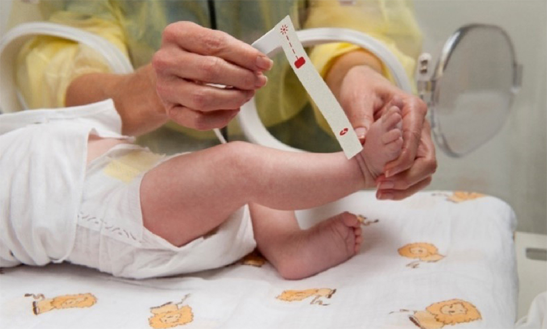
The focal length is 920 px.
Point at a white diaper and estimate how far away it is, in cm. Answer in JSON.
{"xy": [127, 231], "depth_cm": 61.6}
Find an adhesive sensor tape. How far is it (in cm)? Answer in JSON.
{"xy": [311, 83], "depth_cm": 54.8}
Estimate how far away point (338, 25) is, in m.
0.644
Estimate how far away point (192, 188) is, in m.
0.607
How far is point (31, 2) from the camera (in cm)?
64.5
